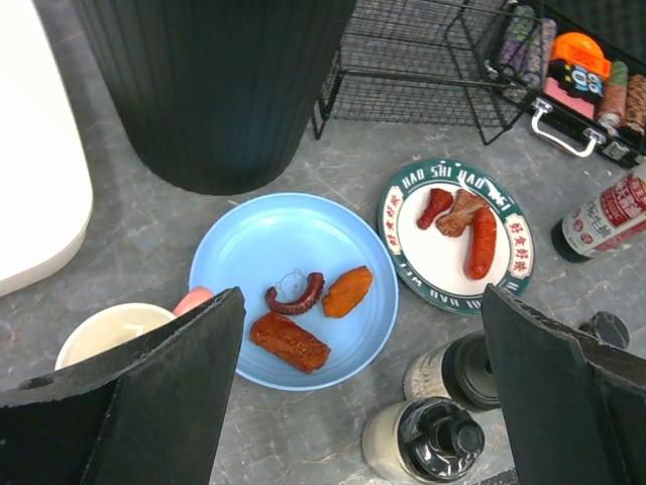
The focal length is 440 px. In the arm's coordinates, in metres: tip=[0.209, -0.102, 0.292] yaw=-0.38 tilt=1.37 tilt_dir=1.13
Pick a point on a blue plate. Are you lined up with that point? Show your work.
Blue plate: pixel (267, 237)
Spot straight below the gripper: (276, 405)
Error right in the picture: about -0.023 m
Error up in the picture: about 0.161 m
Picture right, in the arm's axes = (cos(yaw), sin(yaw)) = (cos(-0.38), sin(-0.38)) = (0.929, -0.371)
Picture up, in the arm's axes = (-sin(yaw), cos(yaw)) = (0.371, 0.929)
Move = error right * picture right + error up * picture up = -0.023 * (0.929, -0.371) + 0.161 * (0.371, 0.929) = (0.038, 0.158) m
New position = tip + move = (0.209, -0.102) + (0.038, 0.158) = (0.247, 0.056) m
Distance to move = sqrt(0.038^2 + 0.158^2) = 0.163 m
Lined up (within 0.02 m)? 0.163 >= 0.02, so no
